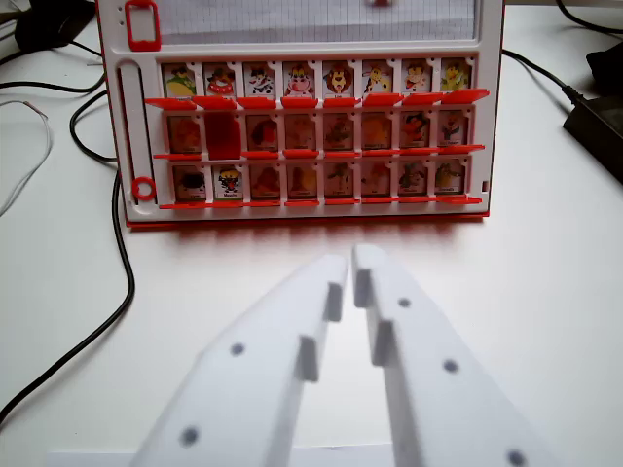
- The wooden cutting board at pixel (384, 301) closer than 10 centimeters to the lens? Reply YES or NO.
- I can't tell, because I don't see any wooden cutting board.
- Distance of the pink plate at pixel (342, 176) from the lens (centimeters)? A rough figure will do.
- No pink plate in view, so I can't say.
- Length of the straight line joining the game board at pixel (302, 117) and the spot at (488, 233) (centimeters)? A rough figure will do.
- 18 centimeters.
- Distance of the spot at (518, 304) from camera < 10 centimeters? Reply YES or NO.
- NO.
